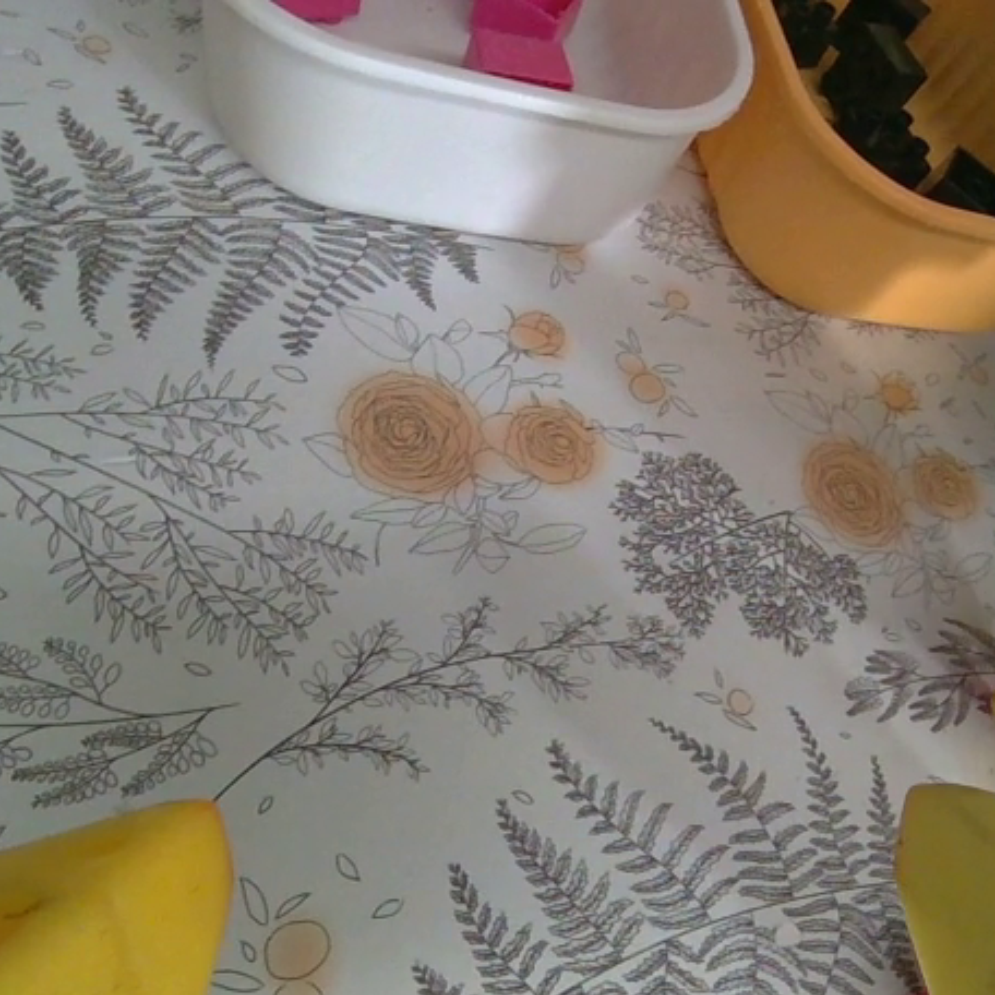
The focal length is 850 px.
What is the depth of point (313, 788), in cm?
18.7
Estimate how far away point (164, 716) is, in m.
0.183
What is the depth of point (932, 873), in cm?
8.5
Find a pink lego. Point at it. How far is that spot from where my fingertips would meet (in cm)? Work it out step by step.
Where the fingertips would meet: at (562, 836), depth ≈ 9.4 cm
Pink lego: at (526, 60), depth ≈ 27.8 cm
Ahead = object depth - fingertip depth = 27.8 - 9.4 = 18.4 cm
Right of the fingertips ≈ -0.8 cm
Down from the fingertips ≈ -18.7 cm
Straight-line distance = √(ahead² + right² + down²) = √(18.4² + (-0.8)² + (-18.7)²) = 26.2 cm
